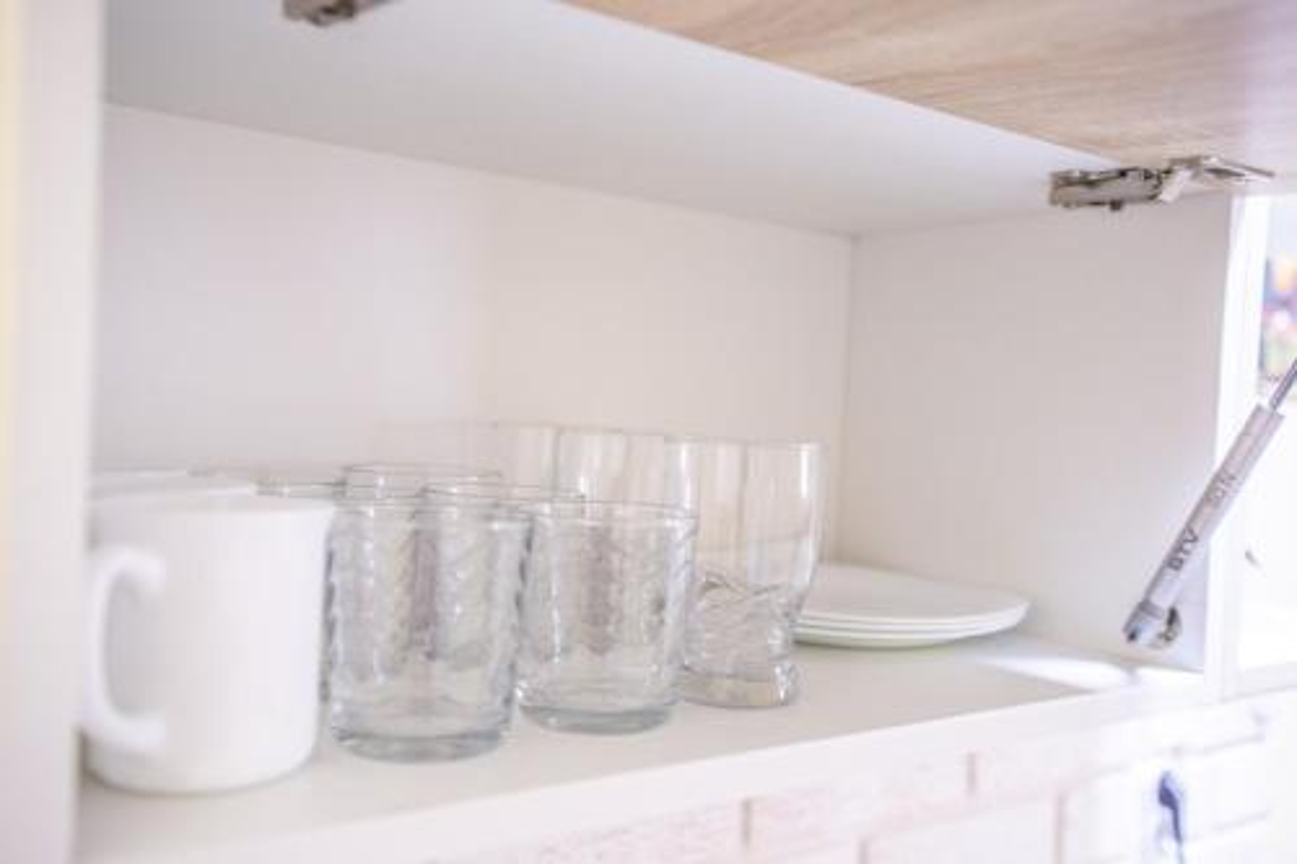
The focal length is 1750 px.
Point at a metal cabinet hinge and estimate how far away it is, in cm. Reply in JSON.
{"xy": [1150, 182], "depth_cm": 83.3}
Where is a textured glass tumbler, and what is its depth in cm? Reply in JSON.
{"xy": [748, 566], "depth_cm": 76.6}
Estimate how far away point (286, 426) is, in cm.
83.9
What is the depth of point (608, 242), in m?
0.947
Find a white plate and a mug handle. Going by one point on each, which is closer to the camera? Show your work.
White plate: pixel (904, 600), depth ≈ 91.6 cm
Mug handle: pixel (97, 647), depth ≈ 56.9 cm
Compare the depths: 56.9 < 91.6
Closer to the camera: mug handle
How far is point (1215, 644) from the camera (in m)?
0.855
